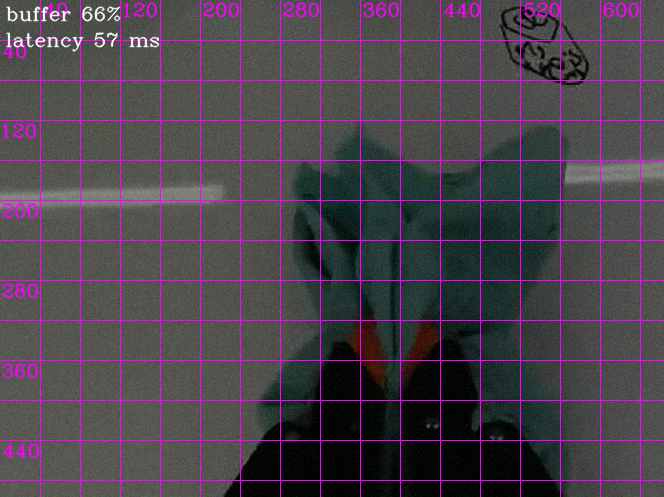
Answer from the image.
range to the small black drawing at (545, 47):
29.3 cm.
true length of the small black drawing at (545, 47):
7.0 cm.
